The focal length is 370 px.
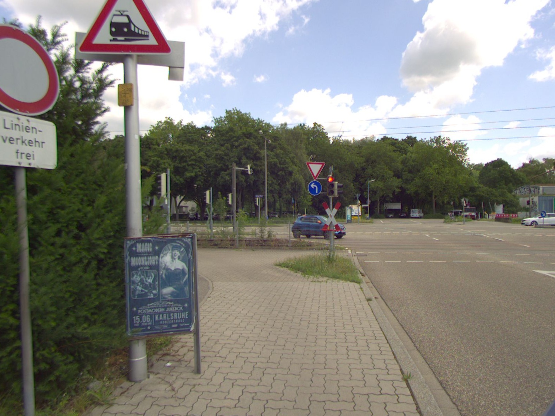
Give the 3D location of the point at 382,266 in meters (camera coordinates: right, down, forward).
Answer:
(3.10, 1.67, 10.79)

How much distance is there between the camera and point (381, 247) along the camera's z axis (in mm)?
16874

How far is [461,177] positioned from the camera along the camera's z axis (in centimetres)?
7175

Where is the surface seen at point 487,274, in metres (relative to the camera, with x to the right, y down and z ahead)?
(5.01, 1.53, 8.66)

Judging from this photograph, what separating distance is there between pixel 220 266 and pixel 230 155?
143 ft

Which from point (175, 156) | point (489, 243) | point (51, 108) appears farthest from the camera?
point (175, 156)

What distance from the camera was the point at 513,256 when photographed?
41.7 feet

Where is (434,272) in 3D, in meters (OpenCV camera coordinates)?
(4.07, 1.60, 9.41)

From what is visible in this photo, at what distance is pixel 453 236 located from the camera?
75.4 ft

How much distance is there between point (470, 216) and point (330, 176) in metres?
25.7

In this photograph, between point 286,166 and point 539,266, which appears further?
point 286,166

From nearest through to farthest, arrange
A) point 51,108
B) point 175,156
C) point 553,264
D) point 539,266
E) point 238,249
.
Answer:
point 51,108
point 539,266
point 553,264
point 238,249
point 175,156

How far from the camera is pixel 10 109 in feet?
8.35

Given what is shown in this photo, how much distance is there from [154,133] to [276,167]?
3034cm

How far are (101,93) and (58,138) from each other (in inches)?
44.9

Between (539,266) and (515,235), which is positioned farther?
(515,235)

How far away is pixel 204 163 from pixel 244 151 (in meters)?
7.75

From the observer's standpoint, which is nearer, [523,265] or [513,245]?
[523,265]

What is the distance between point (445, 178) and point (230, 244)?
213 feet

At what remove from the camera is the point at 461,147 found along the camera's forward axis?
7779 centimetres

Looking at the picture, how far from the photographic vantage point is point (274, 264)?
1140cm

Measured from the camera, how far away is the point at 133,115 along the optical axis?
3356 mm

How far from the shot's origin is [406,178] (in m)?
79.5
